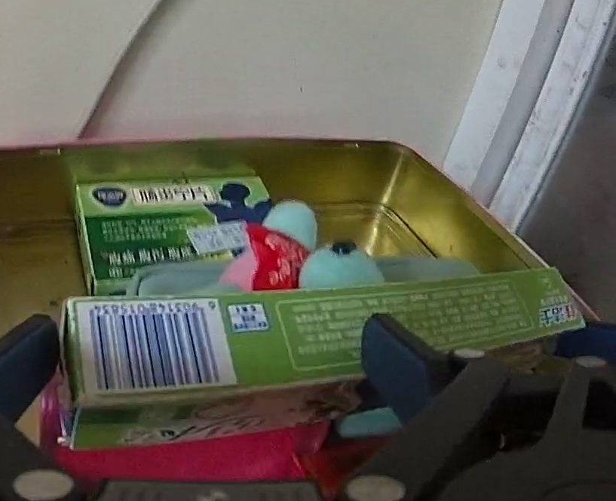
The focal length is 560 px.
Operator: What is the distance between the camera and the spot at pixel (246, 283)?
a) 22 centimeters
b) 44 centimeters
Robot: a
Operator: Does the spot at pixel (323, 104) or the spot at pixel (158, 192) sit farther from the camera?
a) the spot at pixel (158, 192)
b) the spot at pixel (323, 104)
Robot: b
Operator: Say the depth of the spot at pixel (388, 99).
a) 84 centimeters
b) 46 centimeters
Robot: b
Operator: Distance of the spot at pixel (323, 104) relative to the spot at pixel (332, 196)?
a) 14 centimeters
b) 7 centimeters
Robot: b
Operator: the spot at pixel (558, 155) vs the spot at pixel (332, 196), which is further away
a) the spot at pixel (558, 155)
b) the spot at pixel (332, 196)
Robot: a
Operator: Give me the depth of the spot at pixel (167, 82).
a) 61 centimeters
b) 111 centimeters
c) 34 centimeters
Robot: c
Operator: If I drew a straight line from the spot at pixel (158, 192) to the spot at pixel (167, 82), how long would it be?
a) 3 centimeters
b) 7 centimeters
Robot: b
